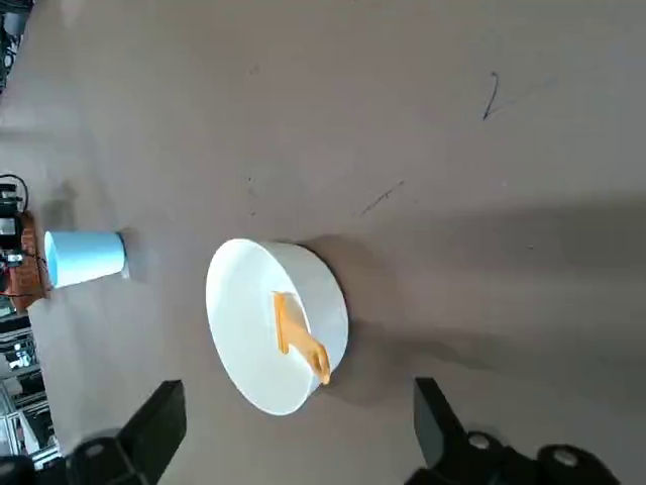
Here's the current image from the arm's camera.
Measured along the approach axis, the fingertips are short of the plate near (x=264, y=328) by 14.9 cm.
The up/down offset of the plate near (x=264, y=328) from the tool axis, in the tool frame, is 2.9 cm down.
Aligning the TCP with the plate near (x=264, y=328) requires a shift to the left.
